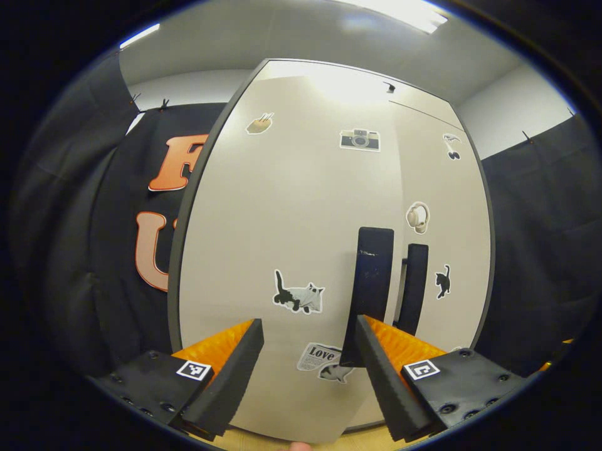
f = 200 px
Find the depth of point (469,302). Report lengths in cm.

21.8

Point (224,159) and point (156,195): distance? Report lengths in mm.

613

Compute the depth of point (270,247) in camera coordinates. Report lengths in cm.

22.1

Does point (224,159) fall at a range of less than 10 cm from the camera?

no

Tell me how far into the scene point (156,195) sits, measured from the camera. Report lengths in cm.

63.8

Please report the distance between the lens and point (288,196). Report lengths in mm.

236

